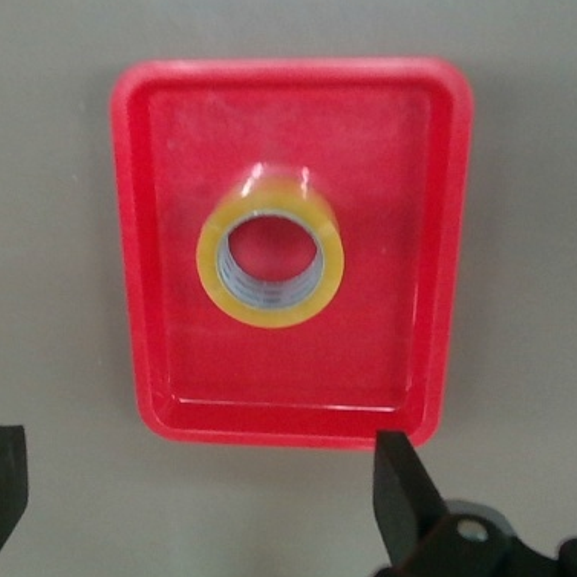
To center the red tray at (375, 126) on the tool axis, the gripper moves 11 cm to the right and 10 cm up.
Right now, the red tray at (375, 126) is 34 cm from the gripper tips.
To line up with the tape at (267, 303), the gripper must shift right.
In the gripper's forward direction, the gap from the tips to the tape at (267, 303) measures 30 cm.
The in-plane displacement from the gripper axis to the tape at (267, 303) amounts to 3 cm to the right and 4 cm down.
